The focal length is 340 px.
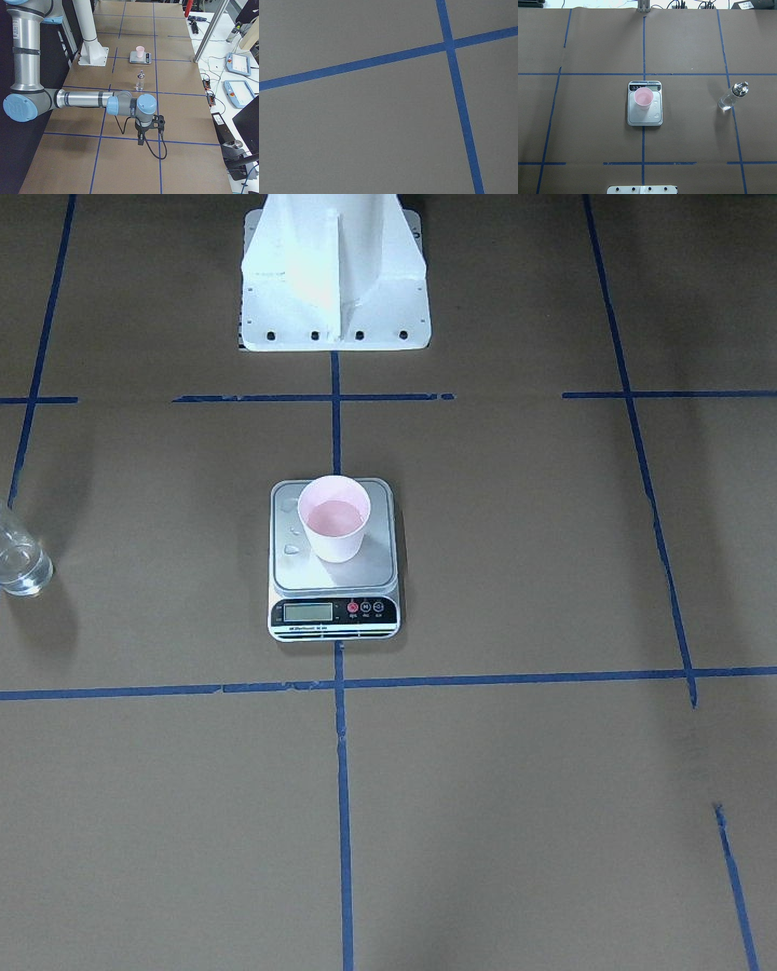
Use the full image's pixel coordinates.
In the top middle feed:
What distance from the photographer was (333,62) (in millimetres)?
394

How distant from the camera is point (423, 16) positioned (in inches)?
15.37

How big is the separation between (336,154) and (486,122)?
0.564 ft

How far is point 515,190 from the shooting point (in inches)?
14.67

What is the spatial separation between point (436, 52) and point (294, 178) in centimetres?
21.6

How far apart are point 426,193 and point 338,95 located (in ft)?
0.486

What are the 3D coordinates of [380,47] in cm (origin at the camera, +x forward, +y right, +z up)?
(39.1, -0.9, 5.6)

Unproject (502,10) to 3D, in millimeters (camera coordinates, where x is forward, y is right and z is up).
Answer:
(385, 125, 95)

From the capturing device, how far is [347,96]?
39.1cm

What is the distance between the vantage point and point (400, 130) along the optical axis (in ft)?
1.261

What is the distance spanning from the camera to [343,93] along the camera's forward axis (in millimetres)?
391

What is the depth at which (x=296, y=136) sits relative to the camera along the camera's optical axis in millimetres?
392

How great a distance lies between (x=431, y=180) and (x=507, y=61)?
15.6 centimetres

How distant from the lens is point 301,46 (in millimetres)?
397
